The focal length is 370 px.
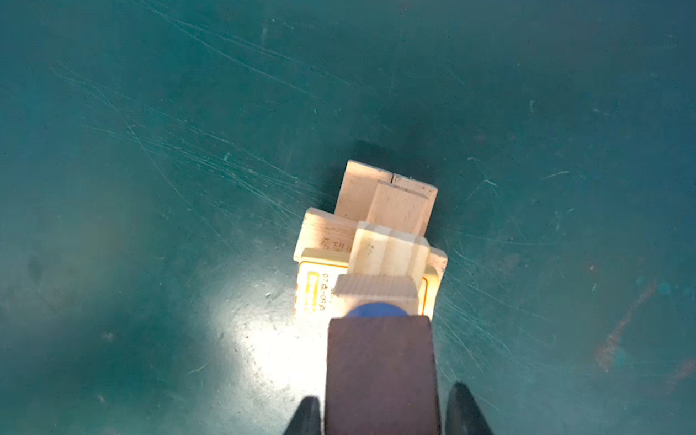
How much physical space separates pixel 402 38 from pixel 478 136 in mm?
64

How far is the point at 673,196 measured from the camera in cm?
19.8

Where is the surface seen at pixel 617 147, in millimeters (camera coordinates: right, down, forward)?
(148, -36, 195)

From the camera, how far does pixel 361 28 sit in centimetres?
19.4

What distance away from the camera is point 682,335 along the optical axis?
211 mm

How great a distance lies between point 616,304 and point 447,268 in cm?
10.1

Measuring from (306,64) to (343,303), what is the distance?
0.429 feet

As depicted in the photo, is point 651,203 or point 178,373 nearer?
point 651,203

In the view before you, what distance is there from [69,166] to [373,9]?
191mm

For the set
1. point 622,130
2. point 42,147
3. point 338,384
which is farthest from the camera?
point 42,147

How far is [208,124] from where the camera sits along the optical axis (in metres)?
0.209

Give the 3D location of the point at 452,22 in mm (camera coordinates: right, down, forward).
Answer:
(56, -97, 190)

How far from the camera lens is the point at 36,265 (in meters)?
0.231

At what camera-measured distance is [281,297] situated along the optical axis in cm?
22.4

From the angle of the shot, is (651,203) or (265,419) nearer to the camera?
(651,203)

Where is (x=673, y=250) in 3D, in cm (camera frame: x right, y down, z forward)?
(18.5, 1.7, 20.3)

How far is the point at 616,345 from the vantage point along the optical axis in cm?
21.5

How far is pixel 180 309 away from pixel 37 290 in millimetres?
87

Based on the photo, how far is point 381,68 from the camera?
0.197 meters

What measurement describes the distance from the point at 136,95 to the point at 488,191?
0.664ft

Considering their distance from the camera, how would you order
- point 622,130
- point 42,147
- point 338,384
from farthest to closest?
point 42,147
point 622,130
point 338,384

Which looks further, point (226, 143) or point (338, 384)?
point (226, 143)

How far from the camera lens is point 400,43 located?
0.636 ft
